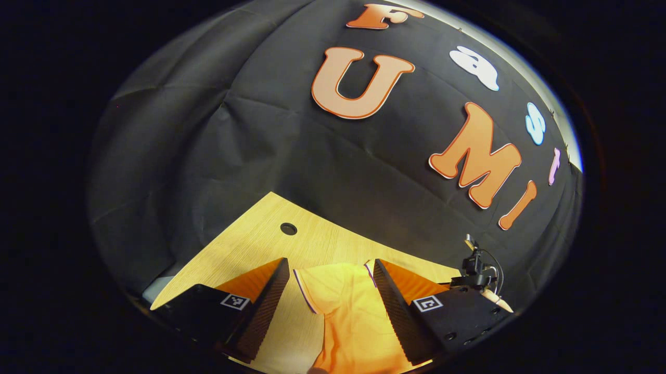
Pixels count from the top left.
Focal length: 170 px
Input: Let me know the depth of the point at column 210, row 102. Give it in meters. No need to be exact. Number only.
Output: 0.35
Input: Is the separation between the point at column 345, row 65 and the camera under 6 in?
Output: no
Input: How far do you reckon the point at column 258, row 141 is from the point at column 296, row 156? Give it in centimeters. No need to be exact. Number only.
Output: 15
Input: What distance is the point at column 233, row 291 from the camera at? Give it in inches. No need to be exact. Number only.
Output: 3
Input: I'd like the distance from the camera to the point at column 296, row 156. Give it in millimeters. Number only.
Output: 520
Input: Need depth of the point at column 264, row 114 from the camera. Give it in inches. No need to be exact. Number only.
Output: 18
